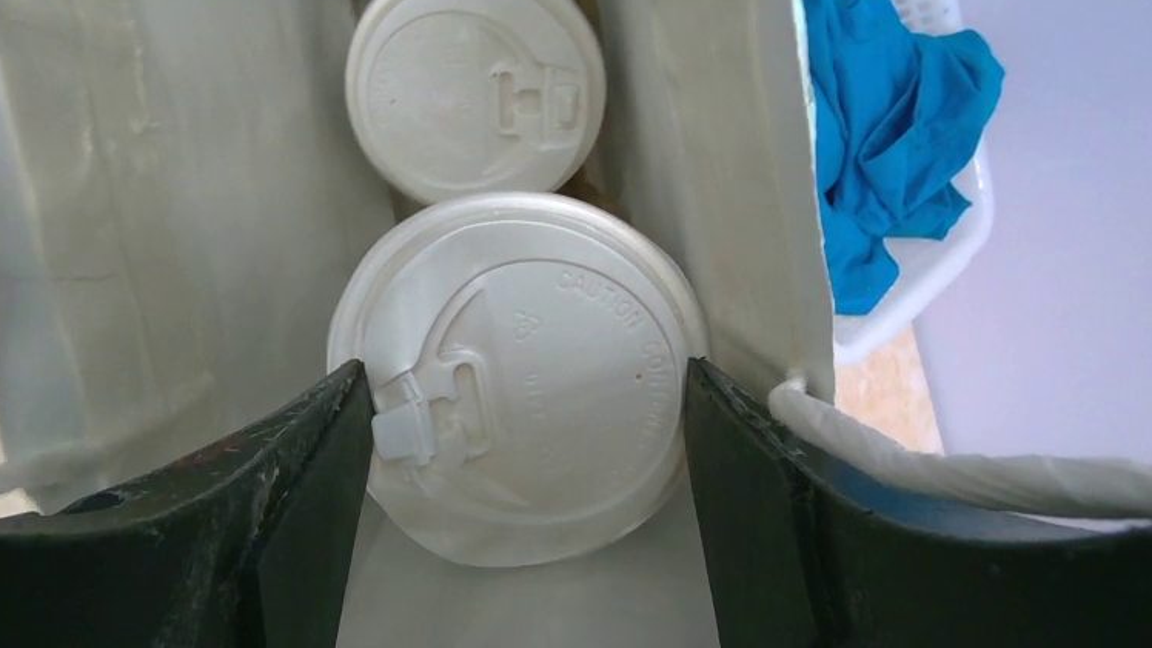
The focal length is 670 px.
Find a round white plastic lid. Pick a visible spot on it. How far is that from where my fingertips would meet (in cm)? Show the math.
Where the fingertips would meet: pixel (532, 375), depth: about 14.9 cm
Round white plastic lid: pixel (519, 324), depth: about 14.3 cm
Ahead = object depth - fingertip depth = 14.3 - 14.9 = -0.6 cm
Right of the fingertips: about -0.3 cm
Down from the fingertips: about -1.2 cm
Straight-line distance = sqrt(ahead^2 + right^2 + down^2) = sqrt((-0.6)^2 + (-0.3)^2 + (-1.2)^2) = 1.4 cm
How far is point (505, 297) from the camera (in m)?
0.142
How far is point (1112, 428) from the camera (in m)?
0.573
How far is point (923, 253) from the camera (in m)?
0.505
